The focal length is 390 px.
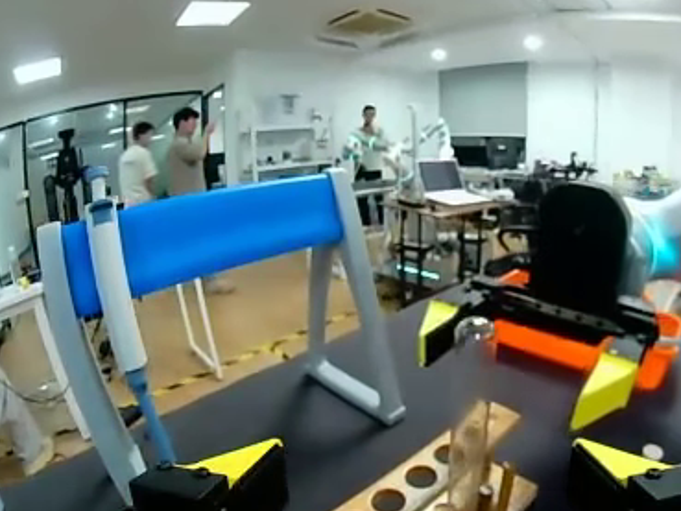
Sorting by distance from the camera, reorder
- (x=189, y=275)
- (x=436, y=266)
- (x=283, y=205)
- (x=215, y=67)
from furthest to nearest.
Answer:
(x=215, y=67)
(x=436, y=266)
(x=283, y=205)
(x=189, y=275)

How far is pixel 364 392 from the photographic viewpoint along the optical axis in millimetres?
449

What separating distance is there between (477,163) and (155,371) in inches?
211.66

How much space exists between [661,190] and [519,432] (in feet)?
12.804

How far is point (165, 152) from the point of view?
527.3cm

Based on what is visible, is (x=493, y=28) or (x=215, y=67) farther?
(x=215, y=67)

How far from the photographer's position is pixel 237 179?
15.950 ft

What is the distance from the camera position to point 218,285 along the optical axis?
336.9 centimetres

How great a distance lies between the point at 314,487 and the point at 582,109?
18.386 feet

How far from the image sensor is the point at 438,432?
383 millimetres

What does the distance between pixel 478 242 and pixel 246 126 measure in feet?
10.787

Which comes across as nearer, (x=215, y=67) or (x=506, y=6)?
(x=506, y=6)

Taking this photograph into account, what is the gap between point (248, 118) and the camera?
458.3 centimetres

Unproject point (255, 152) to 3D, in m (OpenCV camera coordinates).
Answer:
(-1.032, -1.220, 4.471)

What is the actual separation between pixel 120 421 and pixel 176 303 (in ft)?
9.999

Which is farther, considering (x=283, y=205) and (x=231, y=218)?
(x=283, y=205)

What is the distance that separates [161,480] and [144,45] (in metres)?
4.890

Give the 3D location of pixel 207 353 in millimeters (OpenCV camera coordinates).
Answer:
(-844, 573, 2292)

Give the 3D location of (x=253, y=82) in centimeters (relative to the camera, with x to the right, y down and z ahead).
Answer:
(-116.6, -216.5, 451.6)

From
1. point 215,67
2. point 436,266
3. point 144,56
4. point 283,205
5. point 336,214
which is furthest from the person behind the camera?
point 215,67

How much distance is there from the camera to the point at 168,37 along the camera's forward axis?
357.2 centimetres

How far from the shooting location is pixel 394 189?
10.728ft

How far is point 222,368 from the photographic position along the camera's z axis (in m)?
2.055
